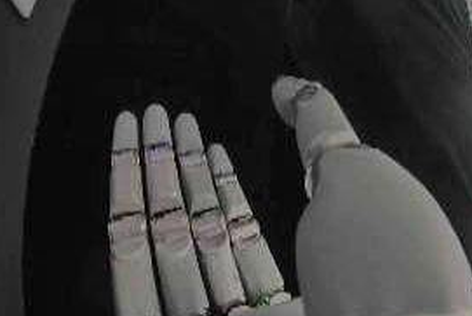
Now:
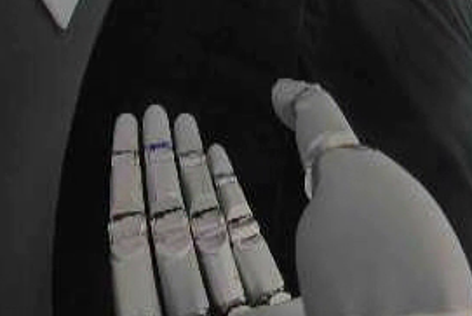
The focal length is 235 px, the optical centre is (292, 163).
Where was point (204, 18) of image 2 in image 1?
[190, 10]
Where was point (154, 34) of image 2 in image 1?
[138, 27]
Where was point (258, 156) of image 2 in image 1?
[246, 152]
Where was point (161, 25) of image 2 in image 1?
[145, 18]
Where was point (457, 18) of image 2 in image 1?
[449, 12]
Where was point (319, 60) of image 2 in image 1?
[309, 52]
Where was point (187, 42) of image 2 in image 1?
[172, 35]
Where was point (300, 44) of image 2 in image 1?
[289, 36]
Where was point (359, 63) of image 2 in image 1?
[350, 56]
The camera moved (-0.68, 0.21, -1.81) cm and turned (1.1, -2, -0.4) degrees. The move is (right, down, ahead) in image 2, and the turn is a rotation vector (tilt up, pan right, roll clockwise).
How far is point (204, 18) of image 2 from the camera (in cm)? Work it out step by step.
Match in image 1: (190, 10)
Lens distortion: too large to triangulate
Estimated depth ~ 57.5 cm
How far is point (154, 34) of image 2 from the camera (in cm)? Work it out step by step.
Match in image 1: (138, 27)
Lens distortion: too large to triangulate
Estimated depth ~ 51.9 cm
